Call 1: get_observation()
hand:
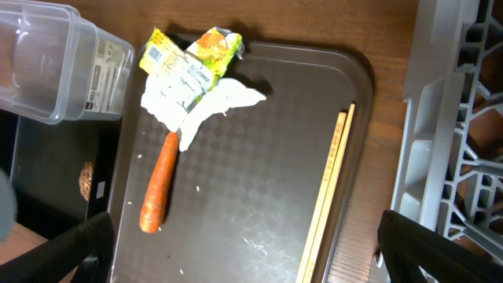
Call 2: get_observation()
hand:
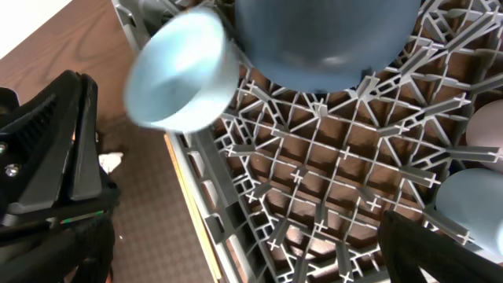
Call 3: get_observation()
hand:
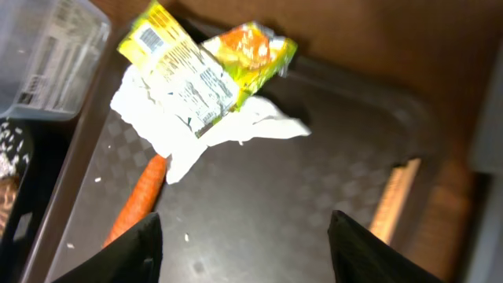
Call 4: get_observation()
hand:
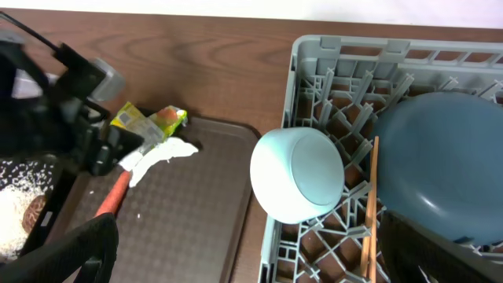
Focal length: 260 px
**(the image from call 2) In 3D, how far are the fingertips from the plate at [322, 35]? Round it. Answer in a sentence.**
The straight-line distance between the gripper tips and the plate at [322, 35] is 9 inches.

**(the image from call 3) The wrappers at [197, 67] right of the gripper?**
nope

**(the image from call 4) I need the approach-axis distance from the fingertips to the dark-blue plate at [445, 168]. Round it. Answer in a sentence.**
Ignoring sideways offset, the dark-blue plate at [445, 168] is ahead of the fingertips along the gripper's pointing direction by 7 inches.

